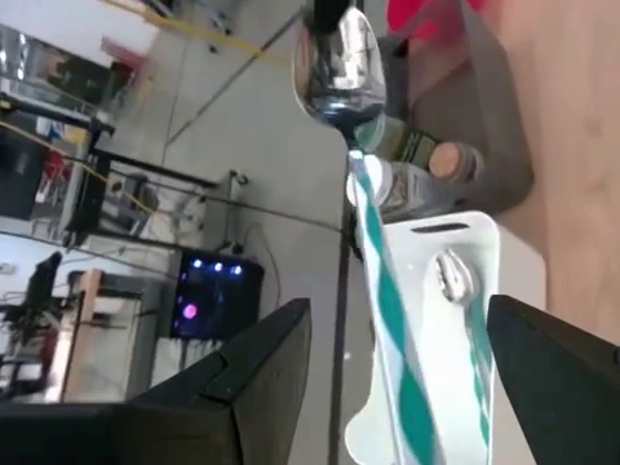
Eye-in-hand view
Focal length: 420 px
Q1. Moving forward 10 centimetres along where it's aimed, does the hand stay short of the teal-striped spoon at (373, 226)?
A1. No

